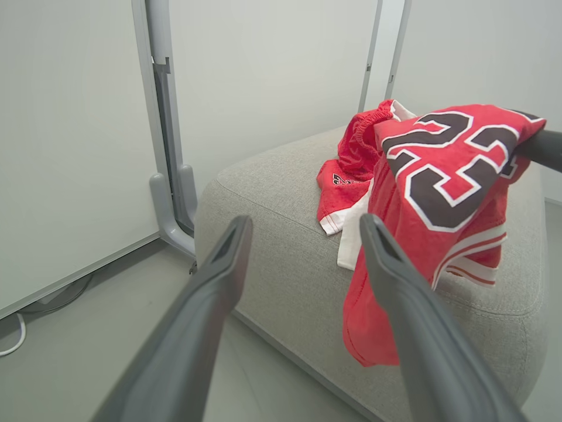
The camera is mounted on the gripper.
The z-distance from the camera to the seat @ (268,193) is 0.450 meters.
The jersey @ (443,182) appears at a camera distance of 0.145 meters.
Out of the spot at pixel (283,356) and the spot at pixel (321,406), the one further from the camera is the spot at pixel (283,356).
